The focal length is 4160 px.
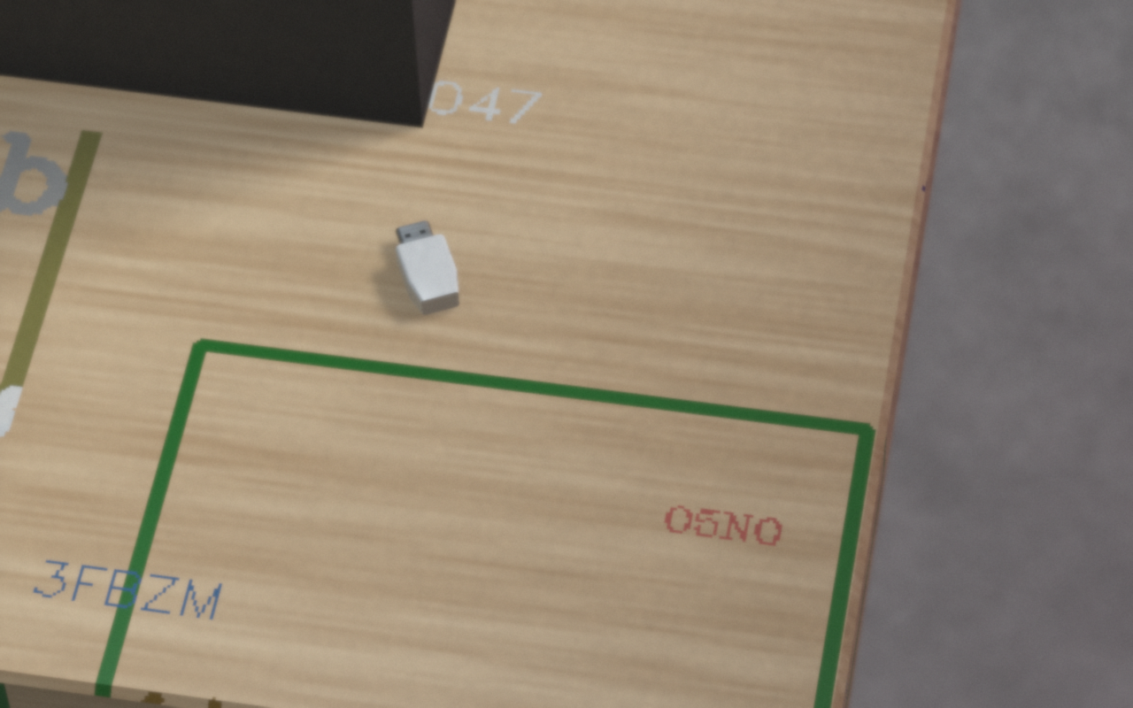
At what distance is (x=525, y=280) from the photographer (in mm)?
973

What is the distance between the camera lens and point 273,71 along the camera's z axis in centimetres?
99.5

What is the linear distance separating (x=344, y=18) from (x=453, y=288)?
69 millimetres

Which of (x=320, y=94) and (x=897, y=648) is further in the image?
(x=897, y=648)

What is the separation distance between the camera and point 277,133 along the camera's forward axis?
3.287 feet

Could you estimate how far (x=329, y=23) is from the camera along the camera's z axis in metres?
0.977

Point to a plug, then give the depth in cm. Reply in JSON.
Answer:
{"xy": [427, 268], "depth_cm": 96.6}

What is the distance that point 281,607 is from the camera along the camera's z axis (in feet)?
3.019

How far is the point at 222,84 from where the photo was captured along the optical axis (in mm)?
1002

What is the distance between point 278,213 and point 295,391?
0.173 feet

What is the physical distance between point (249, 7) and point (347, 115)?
0.041 metres

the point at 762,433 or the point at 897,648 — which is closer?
the point at 762,433

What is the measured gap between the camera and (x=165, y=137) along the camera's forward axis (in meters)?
1.002

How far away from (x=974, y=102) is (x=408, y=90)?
1.061 metres

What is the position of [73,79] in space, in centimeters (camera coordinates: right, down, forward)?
(-12.0, -6.7, 101.1)

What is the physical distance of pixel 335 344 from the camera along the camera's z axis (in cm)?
96.3

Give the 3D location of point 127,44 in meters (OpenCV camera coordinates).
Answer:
(-0.105, -0.074, 0.997)
